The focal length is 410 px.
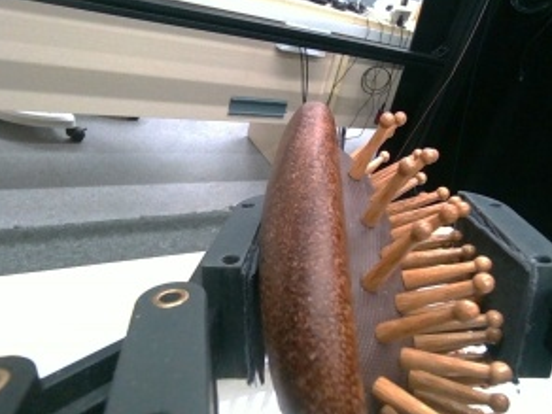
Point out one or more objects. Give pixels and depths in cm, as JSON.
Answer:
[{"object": "hairbrush", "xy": [320, 288], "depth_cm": 6.6}]

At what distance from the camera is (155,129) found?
6.350ft

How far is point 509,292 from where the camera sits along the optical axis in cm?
7.6

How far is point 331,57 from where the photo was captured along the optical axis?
1398 millimetres

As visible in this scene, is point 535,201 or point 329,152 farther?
point 535,201

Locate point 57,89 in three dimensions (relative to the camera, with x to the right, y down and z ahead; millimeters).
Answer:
(-584, -317, 1175)

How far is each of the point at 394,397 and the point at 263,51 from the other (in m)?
1.34

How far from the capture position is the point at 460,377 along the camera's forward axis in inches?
2.97

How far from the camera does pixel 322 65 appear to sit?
1.40 meters

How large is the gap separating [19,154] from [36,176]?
162 millimetres

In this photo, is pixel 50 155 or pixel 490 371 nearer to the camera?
pixel 490 371

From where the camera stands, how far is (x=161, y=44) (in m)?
1.19

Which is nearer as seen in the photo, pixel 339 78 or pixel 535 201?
pixel 535 201

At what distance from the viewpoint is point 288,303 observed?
6.8 centimetres

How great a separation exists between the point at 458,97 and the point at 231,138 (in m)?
1.12

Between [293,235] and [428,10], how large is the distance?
1.30 metres

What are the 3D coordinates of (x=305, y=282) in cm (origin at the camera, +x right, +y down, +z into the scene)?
(0.5, 1.2, 6.8)

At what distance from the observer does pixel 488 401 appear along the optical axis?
0.229 feet
